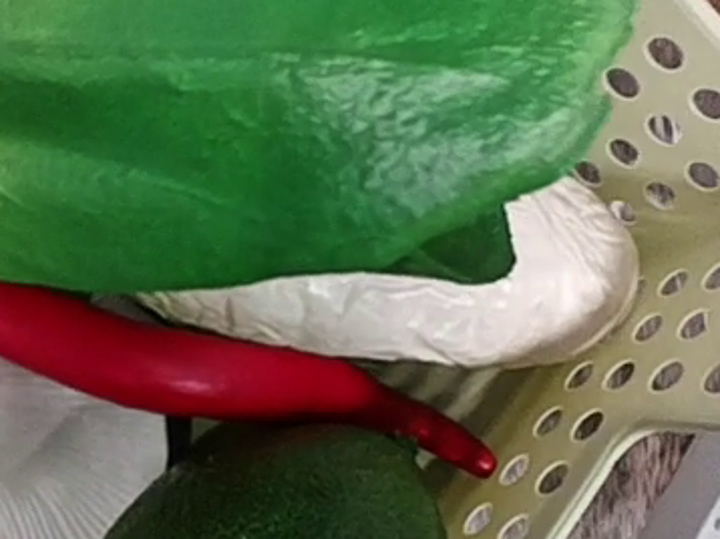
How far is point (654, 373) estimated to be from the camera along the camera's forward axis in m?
0.135

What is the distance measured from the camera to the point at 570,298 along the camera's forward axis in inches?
5.36

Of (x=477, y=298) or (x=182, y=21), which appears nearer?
(x=182, y=21)

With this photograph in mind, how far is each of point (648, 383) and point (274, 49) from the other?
10.6cm

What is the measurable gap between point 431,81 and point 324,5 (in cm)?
1.4

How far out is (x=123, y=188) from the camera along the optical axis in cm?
7.2

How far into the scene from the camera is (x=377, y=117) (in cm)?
7.1

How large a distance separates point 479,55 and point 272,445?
63 millimetres

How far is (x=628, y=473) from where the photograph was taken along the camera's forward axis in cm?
19.2

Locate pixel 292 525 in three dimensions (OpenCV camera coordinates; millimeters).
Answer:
(-9, 35, 90)

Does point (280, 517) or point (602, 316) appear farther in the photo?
point (602, 316)

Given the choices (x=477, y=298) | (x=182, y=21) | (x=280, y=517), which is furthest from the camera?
(x=477, y=298)

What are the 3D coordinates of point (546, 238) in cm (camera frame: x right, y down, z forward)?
(3.7, -0.6, 13.3)

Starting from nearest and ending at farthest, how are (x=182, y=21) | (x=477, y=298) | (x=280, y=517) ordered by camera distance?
1. (x=182, y=21)
2. (x=280, y=517)
3. (x=477, y=298)

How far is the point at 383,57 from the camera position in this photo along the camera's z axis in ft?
0.230

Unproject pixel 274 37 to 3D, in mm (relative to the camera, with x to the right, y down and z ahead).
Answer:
(-8, -24, 67)

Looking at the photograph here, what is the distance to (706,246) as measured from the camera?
0.148 meters

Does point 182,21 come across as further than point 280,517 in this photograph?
No

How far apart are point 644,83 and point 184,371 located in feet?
0.346

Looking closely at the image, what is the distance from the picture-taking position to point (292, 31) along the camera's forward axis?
0.067 metres

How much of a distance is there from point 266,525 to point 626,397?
0.083 metres

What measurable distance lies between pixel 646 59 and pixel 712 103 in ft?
0.055

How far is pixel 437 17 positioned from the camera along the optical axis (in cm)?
7.1
